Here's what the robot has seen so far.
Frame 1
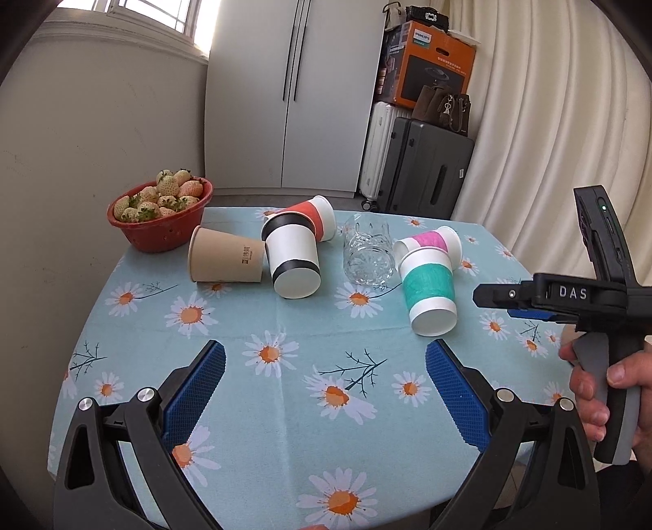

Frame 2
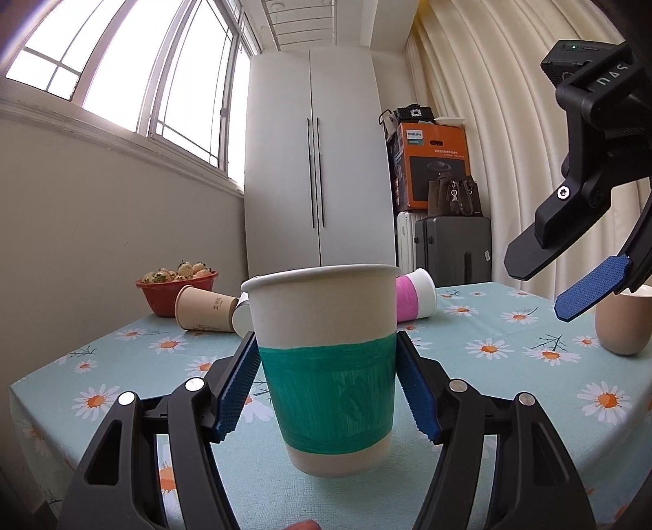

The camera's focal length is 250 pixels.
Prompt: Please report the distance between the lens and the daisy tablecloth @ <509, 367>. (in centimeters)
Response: around 18.0 centimeters

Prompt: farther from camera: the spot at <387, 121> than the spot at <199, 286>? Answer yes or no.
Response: yes

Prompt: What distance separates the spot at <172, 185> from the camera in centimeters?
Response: around 85.7 centimeters

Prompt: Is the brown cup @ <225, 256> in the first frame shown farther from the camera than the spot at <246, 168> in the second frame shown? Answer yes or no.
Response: no

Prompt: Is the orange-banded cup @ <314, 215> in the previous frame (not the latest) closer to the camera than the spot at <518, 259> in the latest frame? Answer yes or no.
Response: no

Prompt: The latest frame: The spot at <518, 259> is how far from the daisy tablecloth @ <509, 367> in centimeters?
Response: around 17.0 centimeters

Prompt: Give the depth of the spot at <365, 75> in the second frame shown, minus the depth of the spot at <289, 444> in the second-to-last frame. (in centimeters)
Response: 130.4 centimeters

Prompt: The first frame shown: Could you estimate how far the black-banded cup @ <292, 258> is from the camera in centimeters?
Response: around 27.1 centimeters

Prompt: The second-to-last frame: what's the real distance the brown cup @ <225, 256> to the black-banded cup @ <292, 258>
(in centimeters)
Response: around 7.7 centimeters

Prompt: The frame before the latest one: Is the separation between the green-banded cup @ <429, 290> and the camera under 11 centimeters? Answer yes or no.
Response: no

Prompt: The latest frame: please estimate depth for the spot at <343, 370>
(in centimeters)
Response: around 8.5 centimeters

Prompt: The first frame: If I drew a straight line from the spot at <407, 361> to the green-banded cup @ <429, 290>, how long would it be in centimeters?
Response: around 8.0 centimeters

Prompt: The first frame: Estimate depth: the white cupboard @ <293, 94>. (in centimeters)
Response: around 118.2 centimeters

